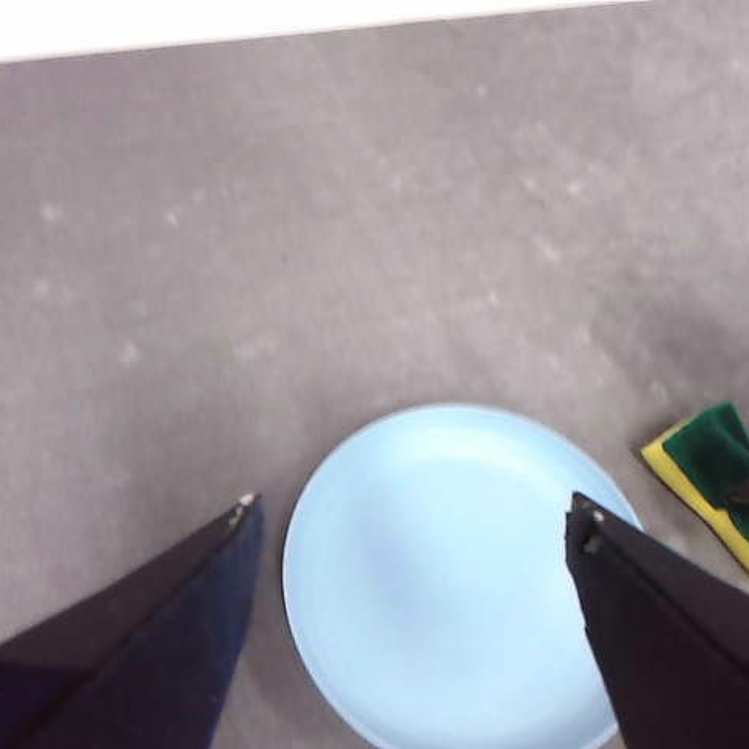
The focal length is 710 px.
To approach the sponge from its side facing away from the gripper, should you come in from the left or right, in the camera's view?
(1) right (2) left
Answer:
(1) right
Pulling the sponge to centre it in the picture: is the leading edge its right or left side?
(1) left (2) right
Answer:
(1) left
